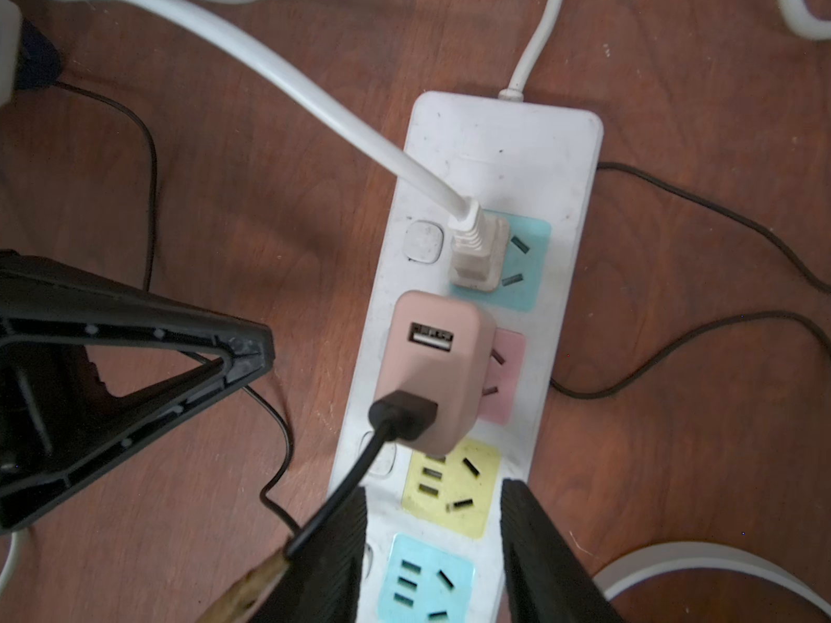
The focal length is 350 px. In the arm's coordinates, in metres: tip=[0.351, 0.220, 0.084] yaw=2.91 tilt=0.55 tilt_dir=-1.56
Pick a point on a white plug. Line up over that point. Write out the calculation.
White plug: pixel (478, 243)
Spot straight below the gripper: (458, 457)
Gap right in the image ≈ 0.008 m
Gap up in the image ≈ 0.070 m
Image right, in the arm's axes = (cos(yaw), sin(yaw)) = (cos(2.91), sin(2.91)) = (-0.973, 0.230)
Image up, in the arm's axes = (-sin(yaw), cos(yaw)) = (-0.230, -0.973)
Move = gap right × image right + gap up × image up = 0.008 × (-0.973, 0.230) + 0.070 × (-0.230, -0.973) = (-0.024, -0.066) m
Goal = tip + move = (0.351, 0.220) + (-0.024, -0.066) = (0.327, 0.154) m
Distance to move = √((-0.024)² + (-0.066)²) = 0.070 m
Lined up before moving (within 0.02 m)? 0.070 ≥ 0.02, so no
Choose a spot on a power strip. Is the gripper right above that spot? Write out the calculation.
Power strip: pixel (517, 154)
Spot straight below the gripper: (458, 457)
Gap right in the image ≈ 0.023 m
Gap up in the image ≈ 0.109 m
Image right, in the arm's axes = (cos(yaw), sin(yaw)) = (cos(2.91), sin(2.91)) = (-0.973, 0.230)
Image up, in the arm's axes = (-sin(yaw), cos(yaw)) = (-0.230, -0.973)
Move = gap right × image right + gap up × image up = 0.023 × (-0.973, 0.230) + 0.109 × (-0.230, -0.973) = (-0.047, -0.101) m
Goal = tip + move = (0.351, 0.220) + (-0.047, -0.101) = (0.304, 0.119) m
Distance to move = √((-0.047)² + (-0.101)²) = 0.111 m
Lined up (within 0.02 m)? 0.111 ≥ 0.02, so no
